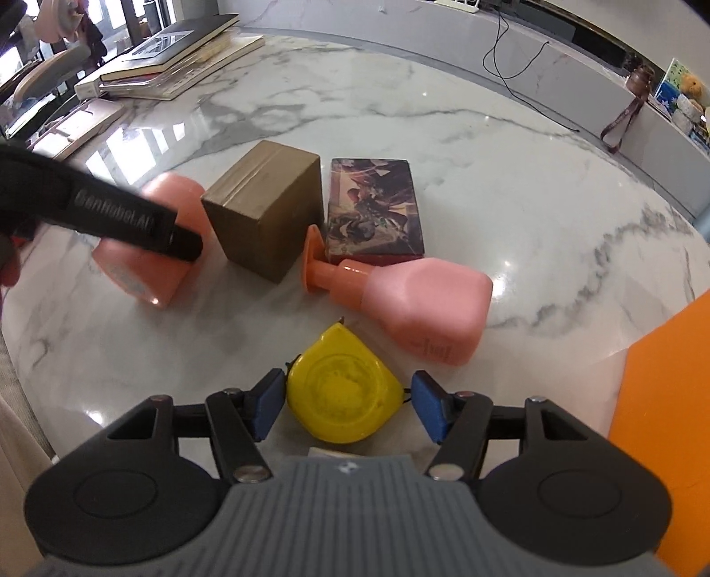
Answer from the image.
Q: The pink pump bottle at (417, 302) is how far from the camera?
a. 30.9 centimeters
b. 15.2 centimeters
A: b. 15.2 centimeters
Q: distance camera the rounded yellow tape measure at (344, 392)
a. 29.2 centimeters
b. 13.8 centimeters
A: b. 13.8 centimeters
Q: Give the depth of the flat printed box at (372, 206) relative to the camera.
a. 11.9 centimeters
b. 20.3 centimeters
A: b. 20.3 centimeters
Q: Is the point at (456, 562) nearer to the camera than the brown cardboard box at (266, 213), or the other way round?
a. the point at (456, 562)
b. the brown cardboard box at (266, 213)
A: a. the point at (456, 562)
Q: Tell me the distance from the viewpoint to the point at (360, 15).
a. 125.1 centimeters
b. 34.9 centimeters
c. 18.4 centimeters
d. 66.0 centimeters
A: a. 125.1 centimeters
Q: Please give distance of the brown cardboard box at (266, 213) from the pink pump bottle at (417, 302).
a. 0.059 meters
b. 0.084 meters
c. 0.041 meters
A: b. 0.084 meters
